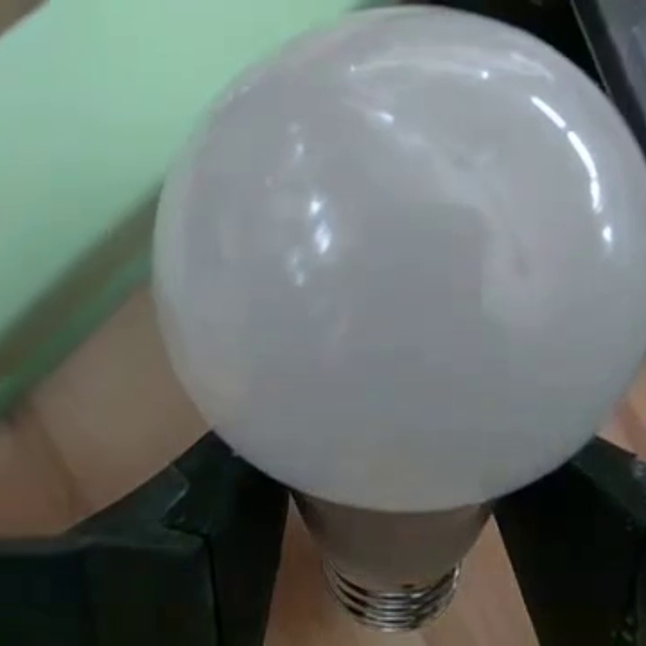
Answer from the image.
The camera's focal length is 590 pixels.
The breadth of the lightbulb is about 5.4 cm.
